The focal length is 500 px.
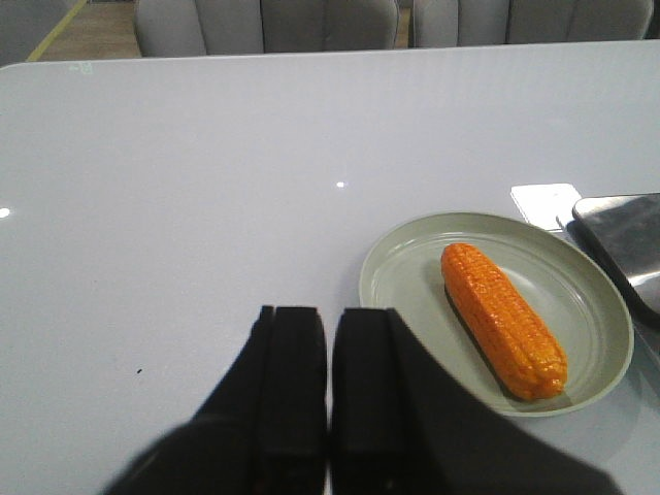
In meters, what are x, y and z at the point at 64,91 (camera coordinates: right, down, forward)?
(-0.364, -0.182, 0.697)

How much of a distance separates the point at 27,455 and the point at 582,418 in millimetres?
355

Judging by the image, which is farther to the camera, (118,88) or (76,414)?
(118,88)

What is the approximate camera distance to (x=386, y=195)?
525 millimetres

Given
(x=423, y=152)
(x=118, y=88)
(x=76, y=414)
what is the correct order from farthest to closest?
(x=118, y=88) > (x=423, y=152) > (x=76, y=414)

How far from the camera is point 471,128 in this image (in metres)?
0.632

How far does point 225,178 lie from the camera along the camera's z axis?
0.546 m

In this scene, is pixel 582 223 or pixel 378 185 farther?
pixel 378 185

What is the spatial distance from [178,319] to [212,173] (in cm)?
20.1

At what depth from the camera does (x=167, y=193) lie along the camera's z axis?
0.524 m

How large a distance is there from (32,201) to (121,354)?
0.762 ft

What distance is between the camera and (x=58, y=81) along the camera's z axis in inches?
28.32

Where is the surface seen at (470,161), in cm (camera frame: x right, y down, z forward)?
(15.9, -7.2, 57.5)

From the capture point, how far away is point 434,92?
709mm

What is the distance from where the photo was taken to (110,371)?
362mm

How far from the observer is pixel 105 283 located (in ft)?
1.402

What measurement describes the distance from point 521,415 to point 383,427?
0.264 m

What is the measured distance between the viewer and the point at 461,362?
0.355 metres

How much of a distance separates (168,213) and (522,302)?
33.4 centimetres

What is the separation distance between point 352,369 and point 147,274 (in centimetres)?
38.1

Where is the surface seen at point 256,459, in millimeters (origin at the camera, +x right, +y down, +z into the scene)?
(-10, 32, 69)

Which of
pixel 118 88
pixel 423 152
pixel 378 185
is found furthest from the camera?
pixel 118 88

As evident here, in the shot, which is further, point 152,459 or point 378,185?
point 378,185
